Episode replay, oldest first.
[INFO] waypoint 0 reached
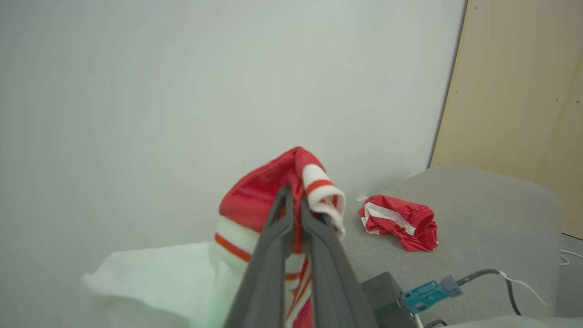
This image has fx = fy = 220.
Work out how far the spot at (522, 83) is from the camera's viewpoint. 1112 millimetres
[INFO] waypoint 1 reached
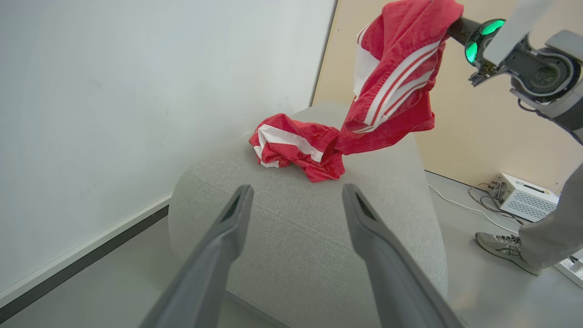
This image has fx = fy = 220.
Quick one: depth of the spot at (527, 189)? 1250 millimetres
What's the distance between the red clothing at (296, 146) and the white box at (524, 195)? 1556 millimetres
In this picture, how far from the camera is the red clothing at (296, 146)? 436 millimetres
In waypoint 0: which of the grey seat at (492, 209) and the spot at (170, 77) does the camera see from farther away The grey seat at (492, 209)
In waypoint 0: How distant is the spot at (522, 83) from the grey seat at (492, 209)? 942 millimetres
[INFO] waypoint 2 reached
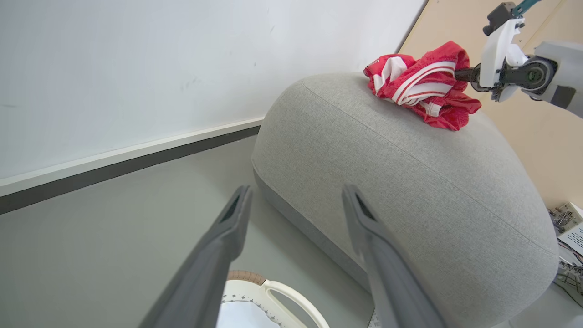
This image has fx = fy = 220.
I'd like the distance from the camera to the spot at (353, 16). 801 millimetres
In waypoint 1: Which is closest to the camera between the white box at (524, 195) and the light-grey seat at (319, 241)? The light-grey seat
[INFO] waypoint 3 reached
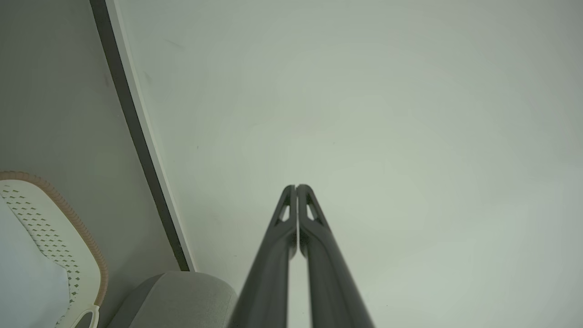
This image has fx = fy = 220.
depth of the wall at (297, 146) 666 millimetres
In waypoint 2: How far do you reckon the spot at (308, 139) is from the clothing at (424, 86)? 213 millimetres
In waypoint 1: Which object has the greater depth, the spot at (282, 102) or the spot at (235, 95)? The spot at (282, 102)
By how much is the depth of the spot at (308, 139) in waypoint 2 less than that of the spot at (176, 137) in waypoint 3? 262 millimetres
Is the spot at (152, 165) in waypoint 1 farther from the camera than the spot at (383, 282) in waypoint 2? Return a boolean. True
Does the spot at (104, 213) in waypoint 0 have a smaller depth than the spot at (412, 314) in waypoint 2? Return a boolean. False
